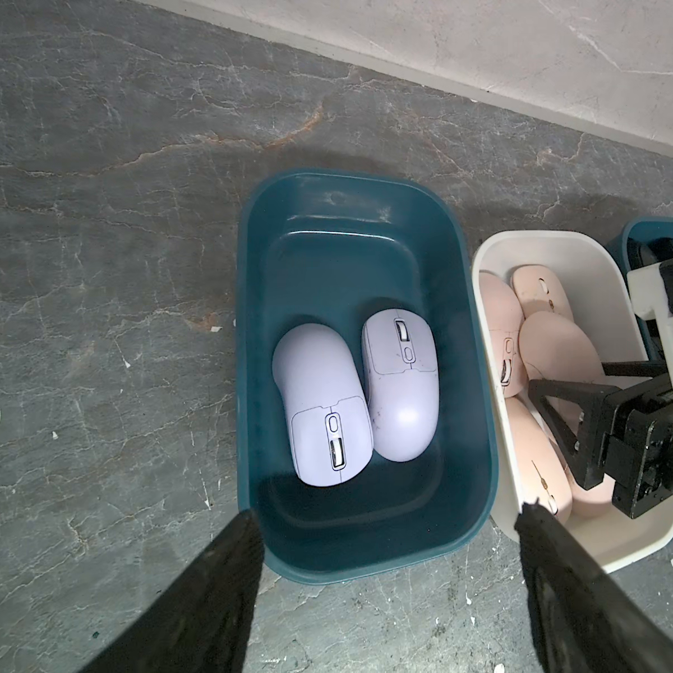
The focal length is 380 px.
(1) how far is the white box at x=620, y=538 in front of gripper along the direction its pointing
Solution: 129 millimeters.
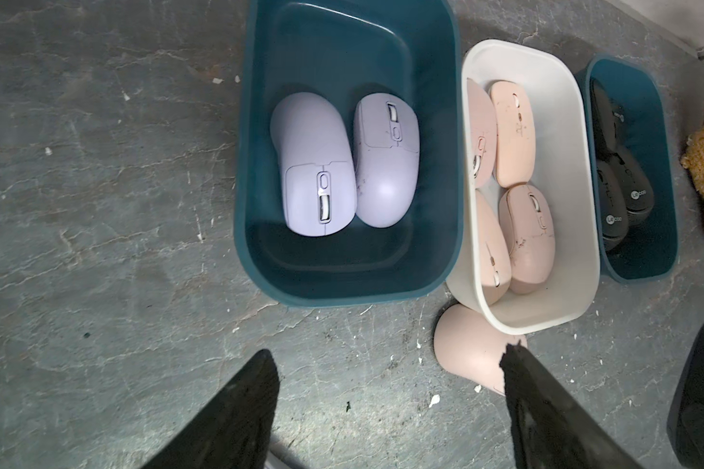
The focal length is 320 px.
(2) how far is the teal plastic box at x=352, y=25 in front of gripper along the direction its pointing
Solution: 271 millimeters.
